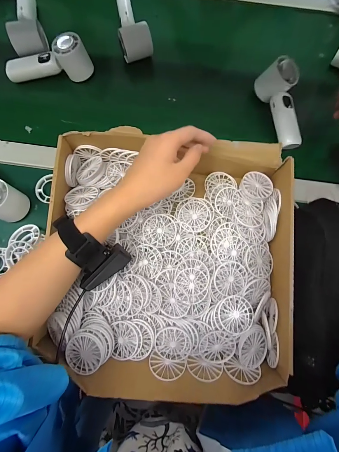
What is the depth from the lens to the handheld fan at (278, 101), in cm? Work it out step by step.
Opposite edges: (279, 56), (283, 149)
Physical size parallel to the image plane: about 16.7 cm
Size in pixels = sqrt((283 - 279)^2 + (149 - 56)^2) = 93 px
Focal length: about 230 px
Depth = focal length * physical size / size in pixels = 230 * 16.7 / 93 = 41.3 cm
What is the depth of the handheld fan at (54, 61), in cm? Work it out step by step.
Opposite edges: (9, 80), (83, 44)
Physical size parallel to the image plane: about 15.4 cm
Size in pixels = sqrt((83 - 9)^2 + (80 - 44)^2) = 82 px
Depth = focal length * physical size / size in pixels = 230 * 15.4 / 82 = 43.2 cm
